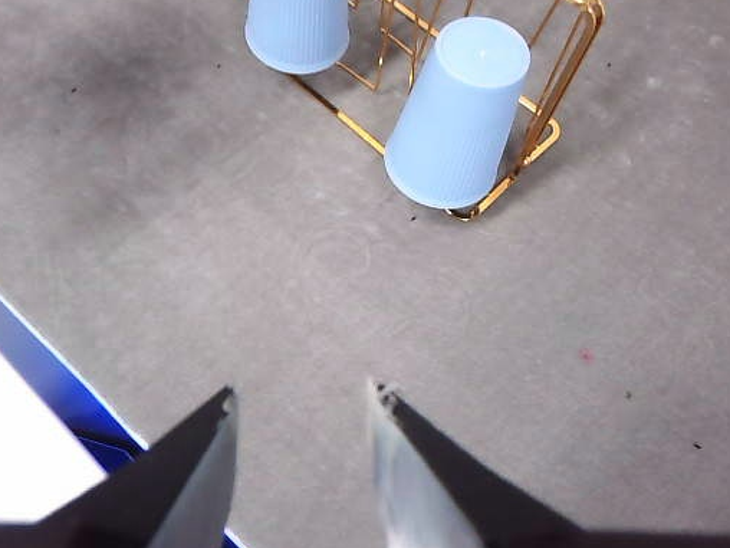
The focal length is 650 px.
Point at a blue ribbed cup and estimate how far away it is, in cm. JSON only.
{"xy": [447, 143], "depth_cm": 40.9}
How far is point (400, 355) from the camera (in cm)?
45.5
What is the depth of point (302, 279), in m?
0.476
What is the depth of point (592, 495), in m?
0.422
